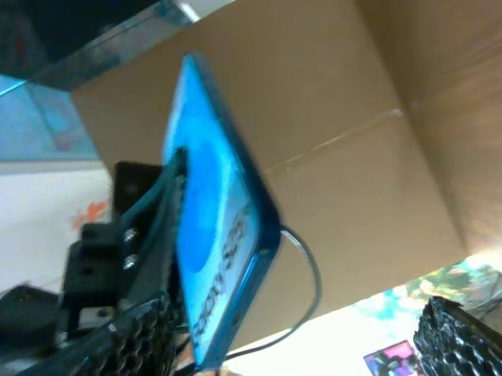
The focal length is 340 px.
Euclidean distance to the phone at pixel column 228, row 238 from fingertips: 0.032 m
